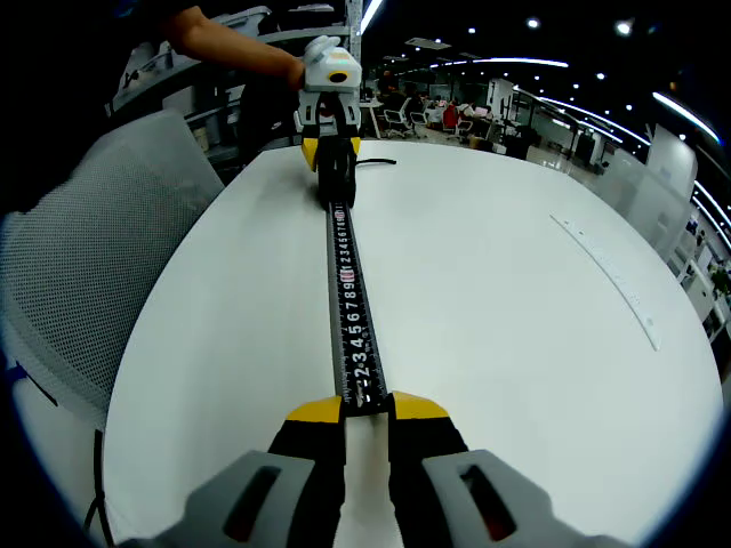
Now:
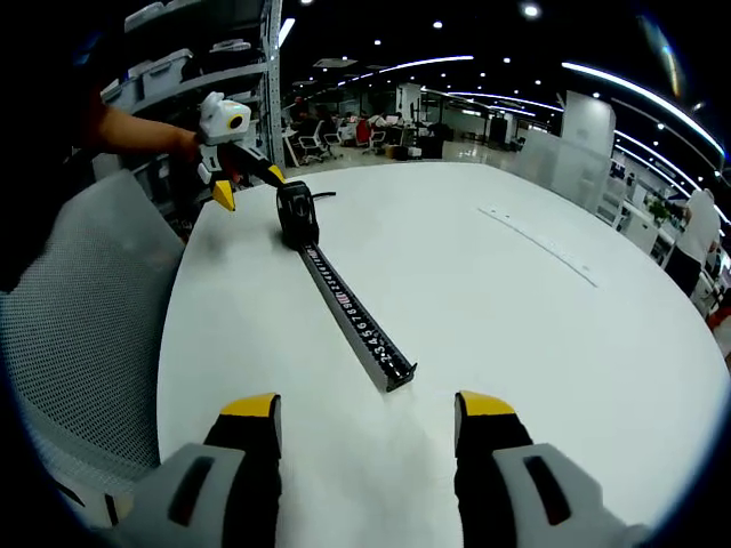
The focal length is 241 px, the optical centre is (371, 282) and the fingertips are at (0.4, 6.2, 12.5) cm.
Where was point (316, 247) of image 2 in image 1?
[348, 209]
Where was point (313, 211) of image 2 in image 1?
[352, 168]
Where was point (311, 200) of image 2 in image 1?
[352, 156]
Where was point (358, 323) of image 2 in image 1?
[350, 313]
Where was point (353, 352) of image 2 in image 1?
[330, 342]
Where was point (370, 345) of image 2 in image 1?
[351, 346]
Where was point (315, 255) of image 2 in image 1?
[342, 217]
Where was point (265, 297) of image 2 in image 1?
[271, 252]
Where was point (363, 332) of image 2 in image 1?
[351, 327]
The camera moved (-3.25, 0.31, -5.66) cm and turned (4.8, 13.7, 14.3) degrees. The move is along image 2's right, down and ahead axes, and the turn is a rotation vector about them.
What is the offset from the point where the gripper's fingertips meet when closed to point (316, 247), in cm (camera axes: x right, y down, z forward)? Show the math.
Match in image 1: (348, 209)
Lens distortion: small
With the camera's turn undone = (348, 209) rotated by (-4.8, -13.7, -14.3) degrees = (273, 242)
Disparity in x = 273 - 316 = -43 px
Pixels from centre = 273 - 371 = -98 px
Depth = (focal length × move right - pixels from centre × move ahead) / disparity = (241 × (-3.25) - (-98) × (-5.66)) / (-43) = (-783.25 - 554.68) / (-43) = -1337.93 / (-43) = 31.1 cm
Right of the camera = (x - centre x) × depth / focal length = (316 - 371) × 31.1 / 241 = -7.1 cm
Down from the camera = (y - centre y) × depth / focal length = (247 - 282) × 31.1 / 241 = -4.5 cm
Offset = (right, down, depth) - fingertips = (-7.1, -4.5, 31.1) - (0.4, 6.2, 12.5) = (-7.5, -10.7, 18.6) cm
Between the fingers? no
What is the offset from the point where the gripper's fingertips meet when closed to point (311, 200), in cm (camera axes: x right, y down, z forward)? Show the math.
Match in image 1: (352, 156)
Lens distortion: small
With the camera's turn undone = (352, 156) rotated by (-4.8, -13.7, -14.3) degrees = (265, 189)
Disparity in x = 265 - 311 = -46 px
Pixels from centre = 265 - 371 = -106 px
Depth = (focal length × move right - pixels from centre × move ahead) / disparity = (241 × (-3.25) - (-106) × (-5.66)) / (-46) = (-783.25 - 599.96) / (-46) = -1383.21 / (-46) = 30.1 cm
Right of the camera ≈ -7.9 cm
Down from the camera ≈ -10.9 cm
Offset = (right, down, depth) - fingertips = (-7.9, -10.9, 30.1) - (0.4, 6.2, 12.5) = (-8.3, -17.1, 17.6) cm
Between the fingers? no
